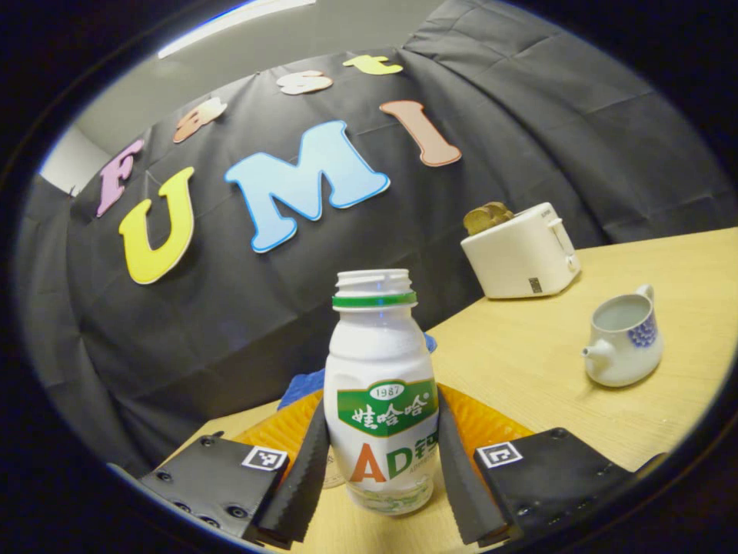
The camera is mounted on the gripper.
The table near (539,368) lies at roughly 21.2 cm from the camera.
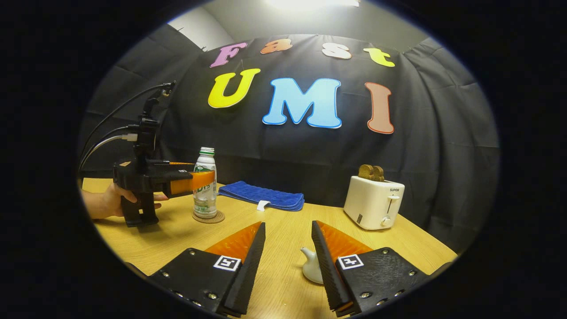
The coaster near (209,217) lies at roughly 29.8 cm from the camera.
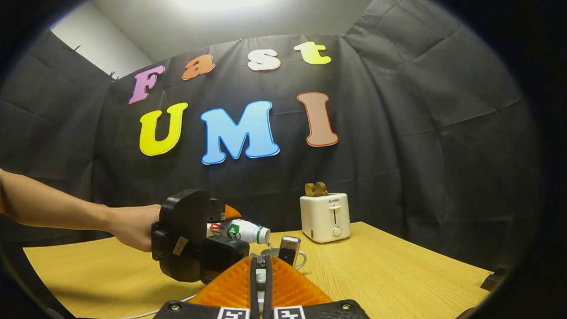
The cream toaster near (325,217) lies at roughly 50.3 cm from the camera.
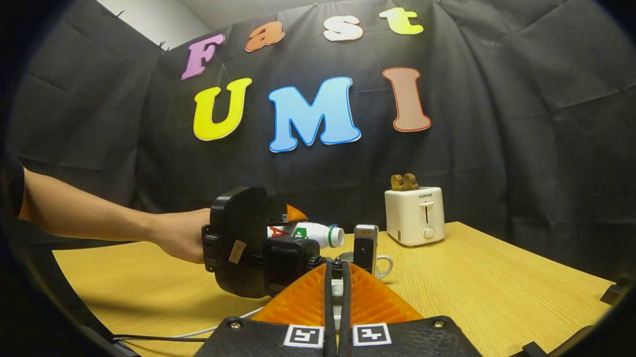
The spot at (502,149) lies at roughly 57.0 cm from the camera.
